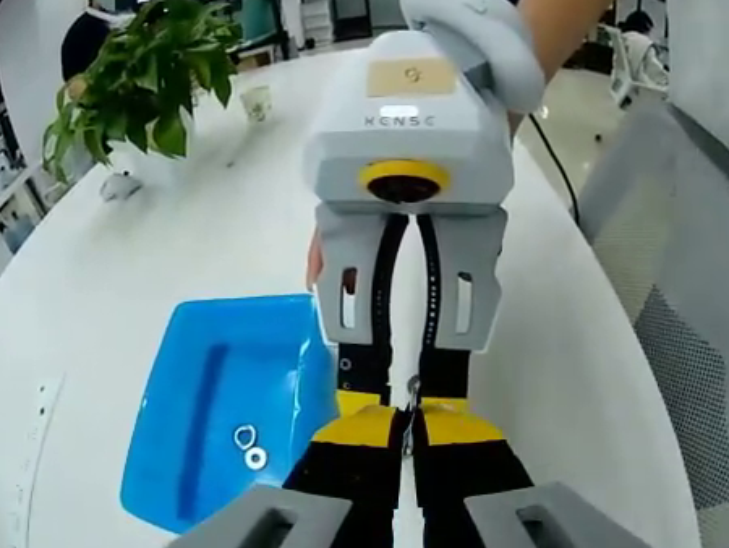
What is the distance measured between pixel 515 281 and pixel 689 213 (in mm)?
174

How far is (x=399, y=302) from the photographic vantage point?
282mm

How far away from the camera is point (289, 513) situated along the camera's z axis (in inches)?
2.10

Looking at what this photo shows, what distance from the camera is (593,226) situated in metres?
0.307

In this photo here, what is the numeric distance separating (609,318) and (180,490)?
13.97 inches

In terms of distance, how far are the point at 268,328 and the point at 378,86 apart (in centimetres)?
20.5

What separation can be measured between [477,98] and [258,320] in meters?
0.214

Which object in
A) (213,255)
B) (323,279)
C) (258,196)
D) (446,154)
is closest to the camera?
(446,154)

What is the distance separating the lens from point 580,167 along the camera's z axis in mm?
1735

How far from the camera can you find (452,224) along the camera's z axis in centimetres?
14.1

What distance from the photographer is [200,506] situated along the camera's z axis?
0.175 metres

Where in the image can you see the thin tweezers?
[418, 389]

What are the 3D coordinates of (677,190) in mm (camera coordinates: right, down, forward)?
(270, -69, 196)

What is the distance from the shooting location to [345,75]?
3.55 inches

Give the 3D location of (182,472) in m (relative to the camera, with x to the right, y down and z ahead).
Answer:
(-0.135, 0.143, 0.190)

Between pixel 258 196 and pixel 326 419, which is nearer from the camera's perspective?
pixel 326 419

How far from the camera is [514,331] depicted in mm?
241

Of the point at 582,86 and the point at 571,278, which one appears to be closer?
the point at 571,278
